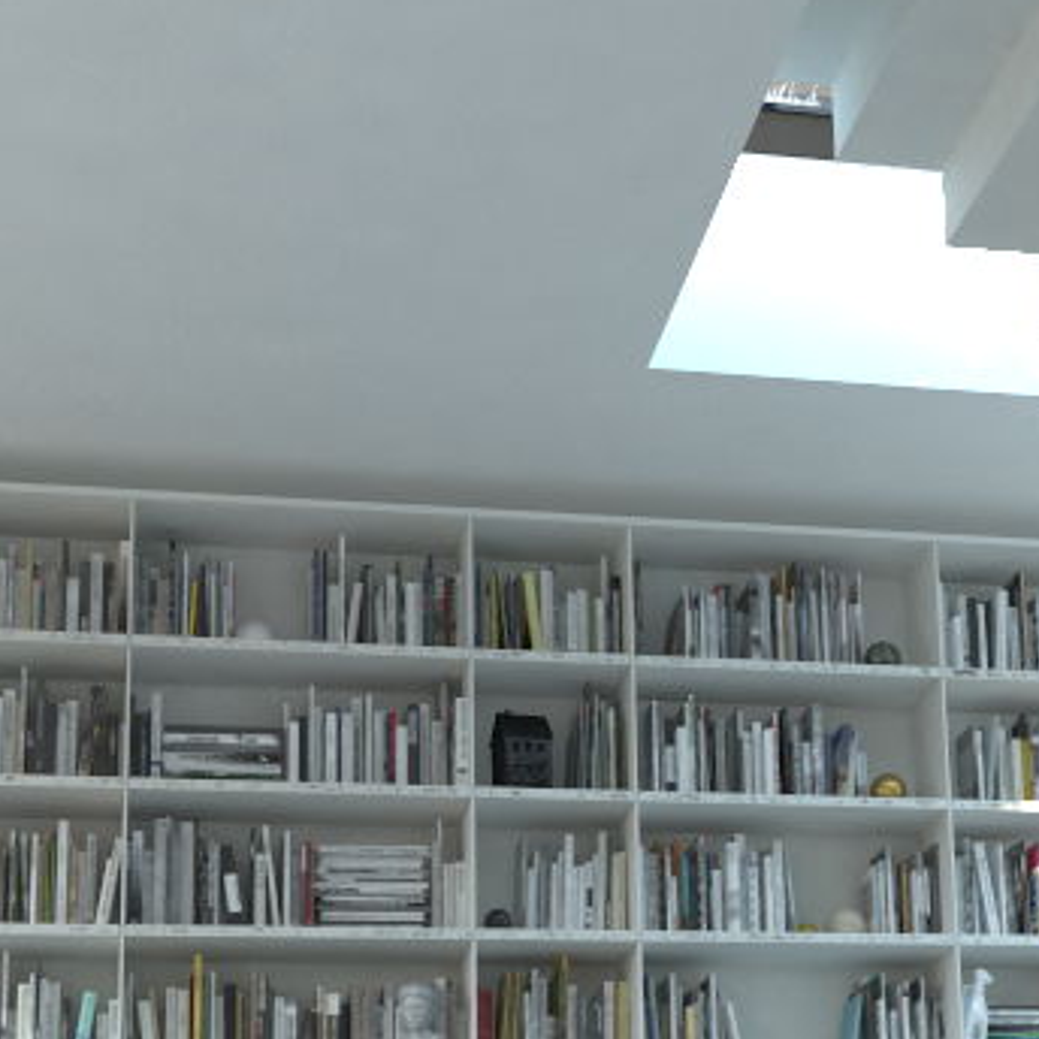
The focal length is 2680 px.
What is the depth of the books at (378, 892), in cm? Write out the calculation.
Edges: (313, 891), (429, 887)
True size ~ 29.5 cm
Size in pixels = sqrt((429 - 313)**2 + (891 - 887)**2) = 116 px
Depth = focal length * true size / size in pixels = 2680 * 29.5 / 116 = 681.6 cm
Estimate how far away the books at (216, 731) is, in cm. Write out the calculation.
Edges: (165, 731), (283, 734)
True size ~ 30.0 cm
Size in pixels = sqrt((283 - 165)**2 + (734 - 731)**2) = 118 px
Depth = focal length * true size / size in pixels = 2680 * 30.0 / 118 = 681.4 cm
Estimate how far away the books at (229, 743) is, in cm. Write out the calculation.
Edges: (163, 739), (282, 742)
True size ~ 30.3 cm
Size in pixels = sqrt((282 - 163)**2 + (742 - 739)**2) = 119 px
Depth = focal length * true size / size in pixels = 2680 * 30.3 / 119 = 682.4 cm
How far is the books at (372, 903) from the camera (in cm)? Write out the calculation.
Edges: (314, 906), (429, 905)
True size ~ 29.2 cm
Size in pixels = sqrt((429 - 314)**2 + (906 - 905)**2) = 115 px
Depth = focal length * true size / size in pixels = 2680 * 29.2 / 115 = 680.5 cm
